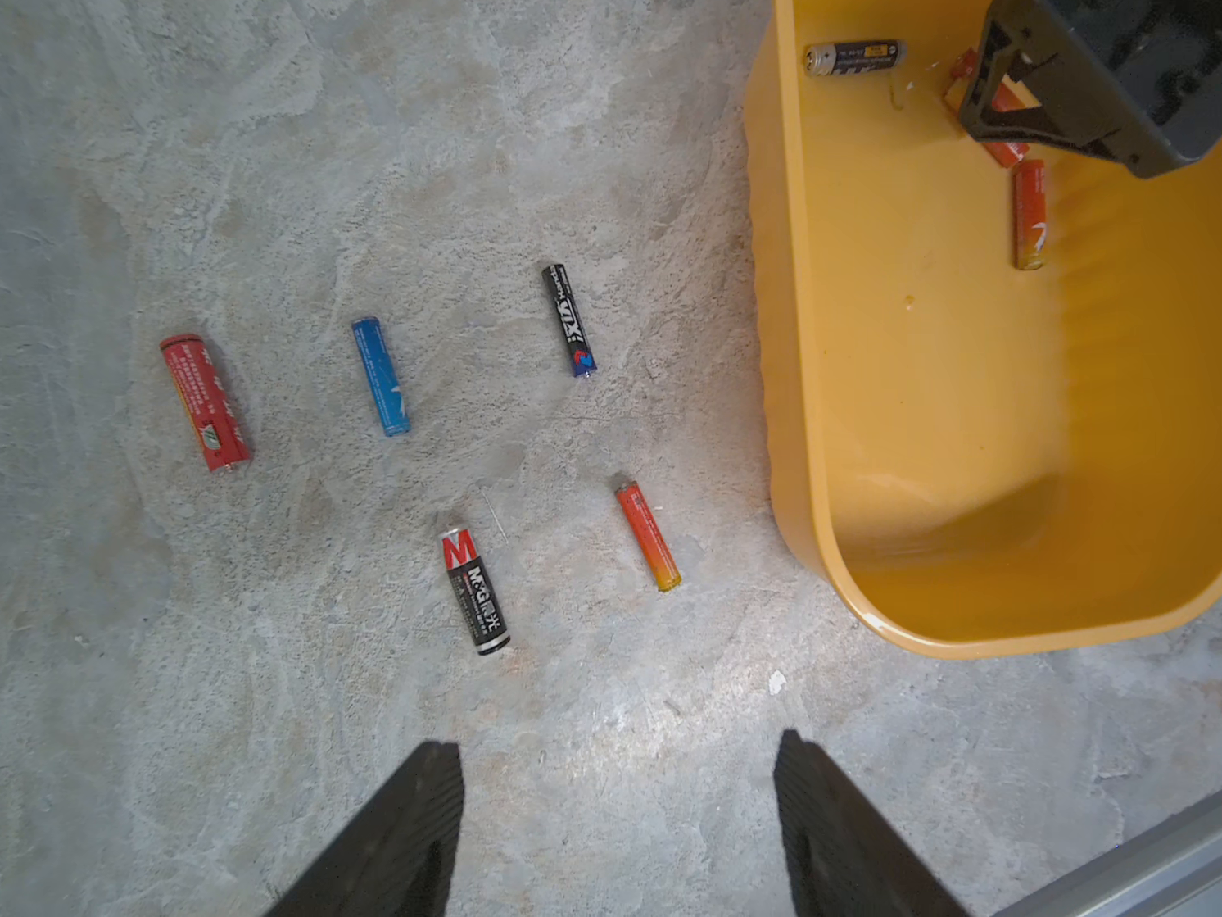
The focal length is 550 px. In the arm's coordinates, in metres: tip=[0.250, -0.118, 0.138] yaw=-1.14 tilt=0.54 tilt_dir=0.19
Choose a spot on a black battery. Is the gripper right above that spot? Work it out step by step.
Black battery: pixel (853, 56)
Going straight down, the gripper lands at: (583, 594)
Offset right in the image ≈ 0.112 m
Offset up in the image ≈ 0.208 m
Image right, in the arm's axes = (cos(yaw), sin(yaw)) = (cos(-1.14), sin(-1.14)) = (0.418, -0.909)
Image up, in the arm's axes = (-sin(yaw), cos(yaw)) = (0.909, 0.418)
Move = offset right × image right + offset up × image up = 0.112 × (0.418, -0.909) + 0.208 × (0.909, 0.418) = (0.236, -0.015) m
New position = tip + move = (0.250, -0.118) + (0.236, -0.015) = (0.486, -0.133) m
Length of the move = √(0.236² + (-0.015)²) = 0.236 m
Lined up (within 0.02 m)? 0.236 ≥ 0.02, so no
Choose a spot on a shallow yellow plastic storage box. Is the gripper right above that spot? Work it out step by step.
Shallow yellow plastic storage box: pixel (966, 443)
Going straight down, the gripper lands at: (583, 594)
Offset right in the image ≈ 0.167 m
Offset up in the image ≈ 0.057 m
Image right, in the arm's axes = (cos(yaw), sin(yaw)) = (cos(-1.14), sin(-1.14)) = (0.418, -0.909)
Image up, in the arm's axes = (-sin(yaw), cos(yaw)) = (0.909, 0.418)
Move = offset right × image right + offset up × image up = 0.167 × (0.418, -0.909) + 0.057 × (0.909, 0.418) = (0.122, -0.128) m
New position = tip + move = (0.250, -0.118) + (0.122, -0.128) = (0.372, -0.246) m
Length of the move = √(0.122² + (-0.128)²) = 0.177 m
Lined up (within 0.02 m)? 0.177 ≥ 0.02, so no
